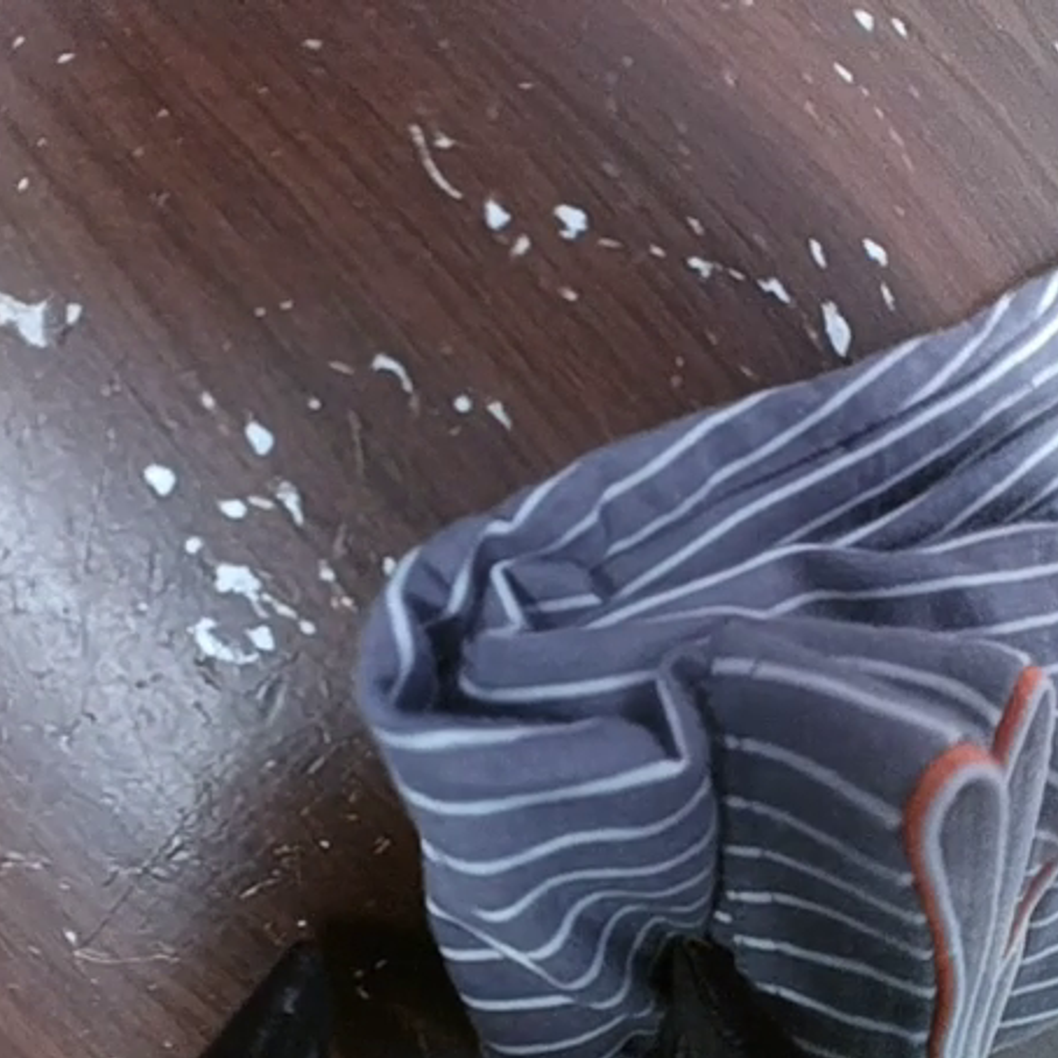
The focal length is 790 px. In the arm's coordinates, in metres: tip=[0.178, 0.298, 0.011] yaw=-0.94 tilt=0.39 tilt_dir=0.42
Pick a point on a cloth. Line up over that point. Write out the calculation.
Cloth: at (968, 530)
Where the gripper would land: (496, 978)
Offset right in the picture ≈ 0.065 m
Offset up in the picture ≈ 0.057 m
Picture right, in the arm's axes = (cos(yaw), sin(yaw)) = (cos(-0.94), sin(-0.94)) = (0.590, -0.808)
Picture up, in the arm's axes = (-sin(yaw), cos(yaw)) = (0.808, 0.590)
Move = offset right · picture right + offset up · picture up = 0.065 · (0.590, -0.808) + 0.057 · (0.808, 0.590) = (0.084, -0.019) m
New position = tip + move = (0.178, 0.298) + (0.084, -0.019) = (0.262, 0.279) m
Distance to move = √(0.084² + (-0.019)²) = 0.086 m
Lined up to begin with (within 0.02 m)? 0.086 ≥ 0.02, so no
